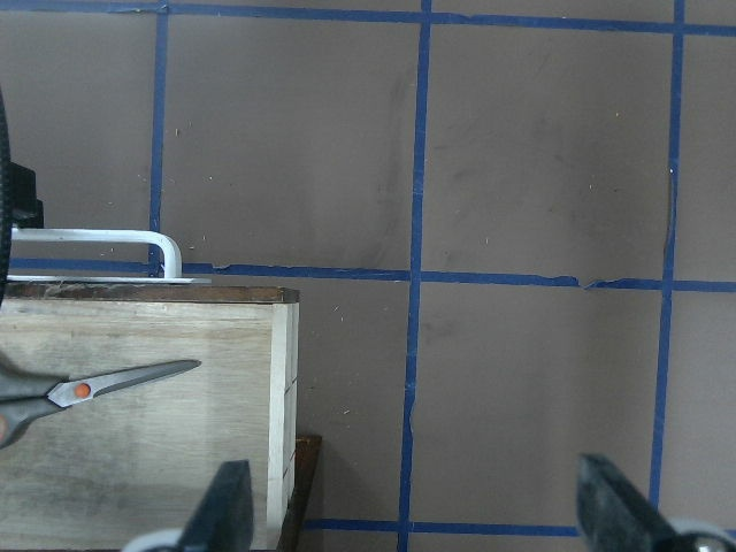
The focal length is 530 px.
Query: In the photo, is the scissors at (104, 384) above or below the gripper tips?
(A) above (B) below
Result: A
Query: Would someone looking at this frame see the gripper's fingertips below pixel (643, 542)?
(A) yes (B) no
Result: B
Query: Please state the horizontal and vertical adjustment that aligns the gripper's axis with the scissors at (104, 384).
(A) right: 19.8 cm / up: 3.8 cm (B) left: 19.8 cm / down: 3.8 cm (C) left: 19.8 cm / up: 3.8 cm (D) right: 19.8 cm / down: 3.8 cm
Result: B
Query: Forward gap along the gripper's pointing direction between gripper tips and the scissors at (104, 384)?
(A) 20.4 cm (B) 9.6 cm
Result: A
